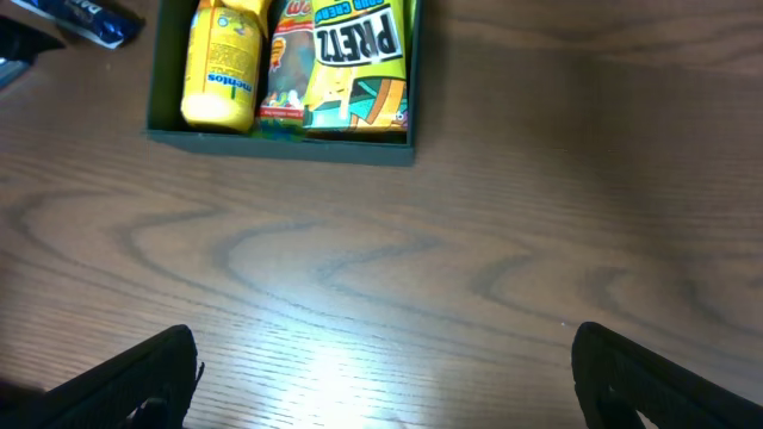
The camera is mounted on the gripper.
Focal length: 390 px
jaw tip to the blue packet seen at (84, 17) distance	42.4 cm
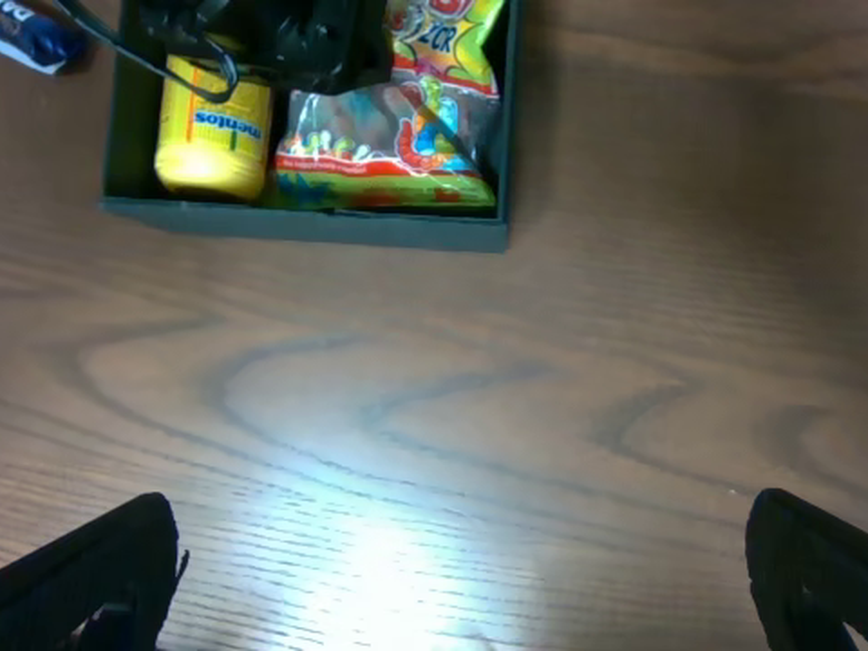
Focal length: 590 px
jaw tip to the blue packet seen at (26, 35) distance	41.2 cm
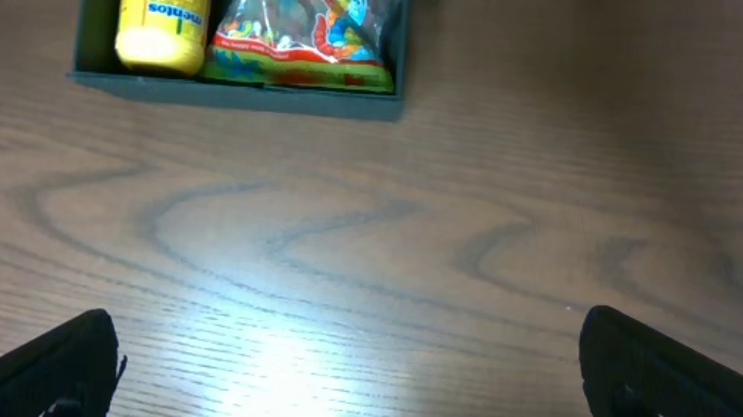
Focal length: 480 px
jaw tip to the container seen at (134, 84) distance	25.4 cm
